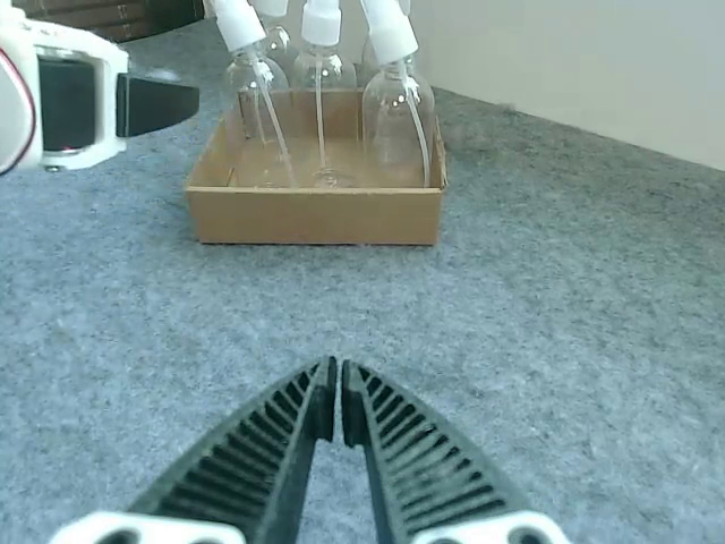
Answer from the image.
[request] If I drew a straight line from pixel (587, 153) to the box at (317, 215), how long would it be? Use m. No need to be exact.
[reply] 0.24 metres
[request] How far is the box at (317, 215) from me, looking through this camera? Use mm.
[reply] 305 millimetres
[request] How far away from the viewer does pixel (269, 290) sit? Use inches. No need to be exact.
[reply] 11 inches
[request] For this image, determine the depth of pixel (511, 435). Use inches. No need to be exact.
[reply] 9 inches
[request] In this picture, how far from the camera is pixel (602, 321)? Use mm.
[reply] 274 millimetres
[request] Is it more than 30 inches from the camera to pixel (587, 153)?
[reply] No
